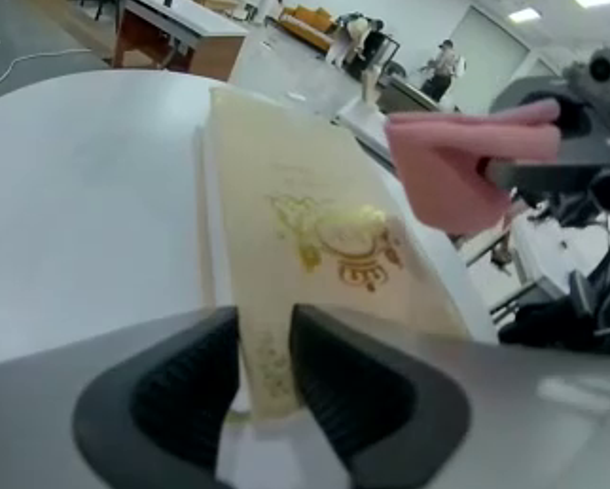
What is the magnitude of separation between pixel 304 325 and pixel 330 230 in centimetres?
5.9

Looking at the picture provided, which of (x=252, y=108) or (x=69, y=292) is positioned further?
(x=252, y=108)

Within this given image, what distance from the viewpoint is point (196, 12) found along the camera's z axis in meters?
1.08

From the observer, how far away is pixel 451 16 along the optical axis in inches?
156.31

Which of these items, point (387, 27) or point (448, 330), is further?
point (387, 27)

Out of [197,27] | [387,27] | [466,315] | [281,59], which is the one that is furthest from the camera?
[387,27]

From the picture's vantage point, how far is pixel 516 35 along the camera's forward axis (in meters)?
3.79

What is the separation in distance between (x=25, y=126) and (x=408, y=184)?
0.937 feet

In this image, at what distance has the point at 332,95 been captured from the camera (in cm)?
358.4

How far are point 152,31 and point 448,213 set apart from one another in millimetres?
1901

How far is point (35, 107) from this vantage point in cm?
15.1

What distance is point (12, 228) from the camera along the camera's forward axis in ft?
0.38

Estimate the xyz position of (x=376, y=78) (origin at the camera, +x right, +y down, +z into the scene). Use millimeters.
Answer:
(284, -598, 933)

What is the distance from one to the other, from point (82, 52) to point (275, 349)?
6.801 feet

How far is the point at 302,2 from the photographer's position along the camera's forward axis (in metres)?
4.41

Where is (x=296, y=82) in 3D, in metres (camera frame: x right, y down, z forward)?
(-0.066, -2.079, 3.281)

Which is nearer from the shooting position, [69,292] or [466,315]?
[69,292]

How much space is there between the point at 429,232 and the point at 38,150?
16.37 inches

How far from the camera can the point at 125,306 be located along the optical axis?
0.14 m

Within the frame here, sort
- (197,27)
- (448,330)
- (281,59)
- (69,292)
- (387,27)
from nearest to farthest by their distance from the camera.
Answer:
(69,292)
(448,330)
(197,27)
(281,59)
(387,27)

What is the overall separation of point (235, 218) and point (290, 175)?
0.05m

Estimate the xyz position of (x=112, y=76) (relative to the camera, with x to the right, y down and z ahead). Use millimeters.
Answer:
(-199, -165, 217)

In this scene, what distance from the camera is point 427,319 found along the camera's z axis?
0.16 meters
